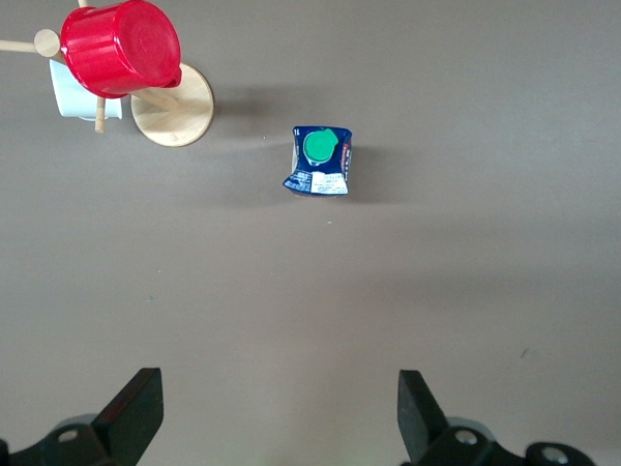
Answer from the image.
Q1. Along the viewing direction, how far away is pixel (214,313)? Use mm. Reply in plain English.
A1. That's 661 millimeters.

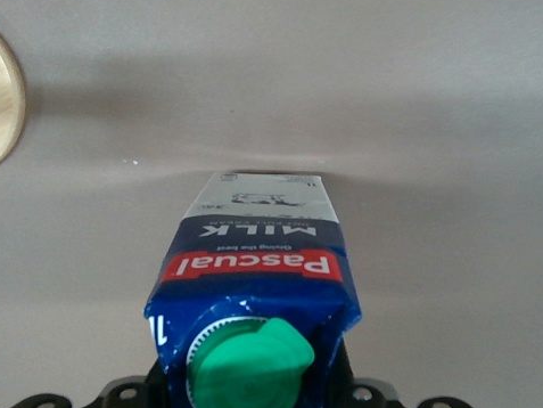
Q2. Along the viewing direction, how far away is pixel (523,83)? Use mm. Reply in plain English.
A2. That's 317 millimeters.

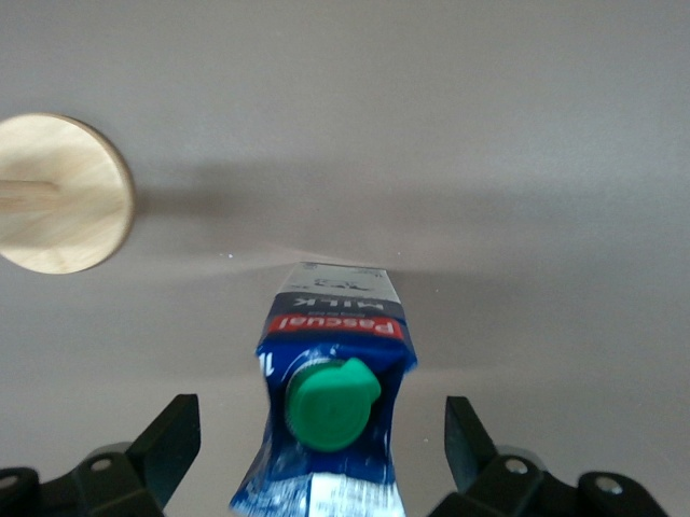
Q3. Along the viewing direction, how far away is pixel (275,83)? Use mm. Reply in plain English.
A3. That's 320 millimeters.

